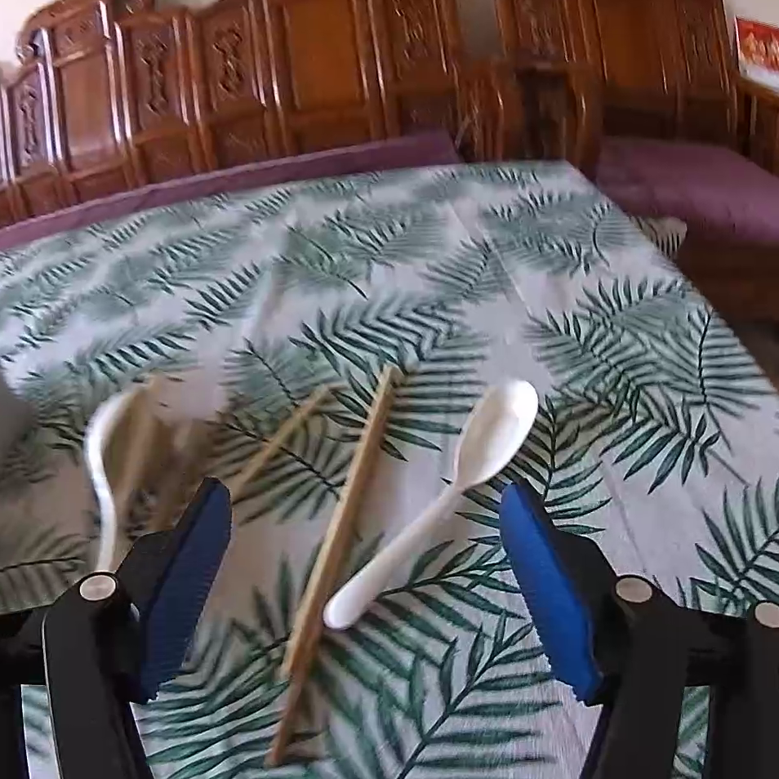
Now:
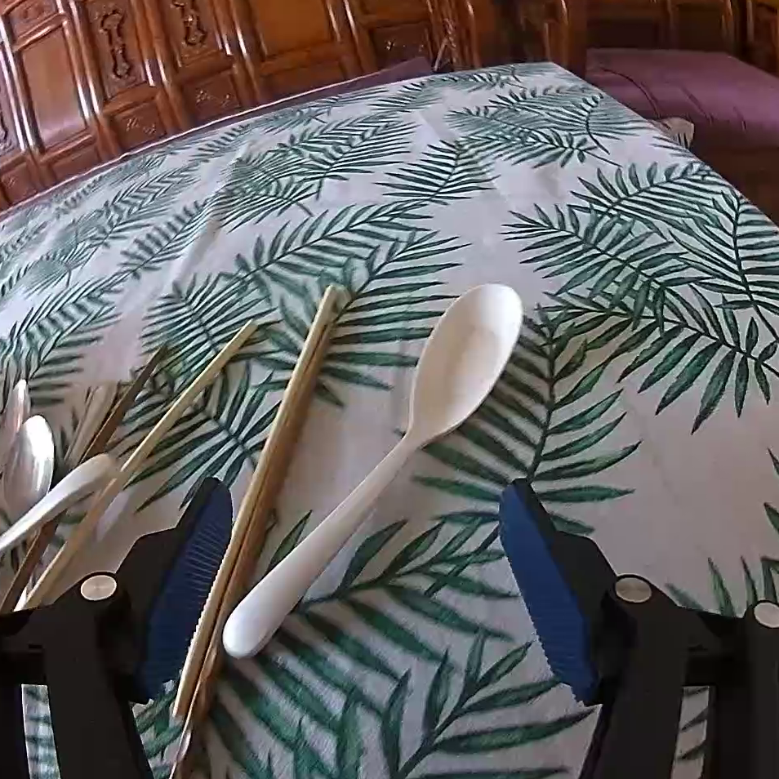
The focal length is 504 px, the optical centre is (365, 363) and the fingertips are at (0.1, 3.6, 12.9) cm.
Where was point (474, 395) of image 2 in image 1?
[501, 459]
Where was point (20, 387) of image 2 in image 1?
[102, 411]
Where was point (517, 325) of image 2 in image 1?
[534, 412]
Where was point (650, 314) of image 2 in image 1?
[627, 408]
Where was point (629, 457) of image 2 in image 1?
[603, 507]
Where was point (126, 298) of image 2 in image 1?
[199, 346]
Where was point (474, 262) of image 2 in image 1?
[498, 355]
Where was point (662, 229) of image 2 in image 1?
[644, 339]
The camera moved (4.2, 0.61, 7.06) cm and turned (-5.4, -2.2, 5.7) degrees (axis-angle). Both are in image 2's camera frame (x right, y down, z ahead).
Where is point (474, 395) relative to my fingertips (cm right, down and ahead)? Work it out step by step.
In image 1: (501, 459)
Lens distortion: too large to triangulate
Depth by eye ≈ 17.1 cm
Right of the camera = (x - centre x) × depth / focal length = (474 - 365) × 17.1 / 504 = 3.7 cm
Down from the camera = (y - centre y) × depth / focal length = (395 - 363) × 17.1 / 504 = 1.1 cm
From the fingertips = (right, down, depth) - fingertips = (3.7, 1.1, 17.1) - (0.1, 3.6, 12.9) = (3.6, -2.5, 4.2) cm
If I closed now, would that point be between the fingertips? no
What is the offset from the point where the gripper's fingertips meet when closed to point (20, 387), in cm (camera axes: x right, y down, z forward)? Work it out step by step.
In image 1: (102, 411)
Lens distortion: too large to triangulate
Depth by eye ≈ 22.6 cm
Right of the camera ≈ -18.6 cm
Down from the camera ≈ 1.3 cm
From the fingertips = (right, down, depth) - fingertips = (-18.6, 1.3, 22.6) - (0.1, 3.6, 12.9) = (-18.7, -2.3, 9.7) cm
If I closed now, would that point be between the fingertips? no
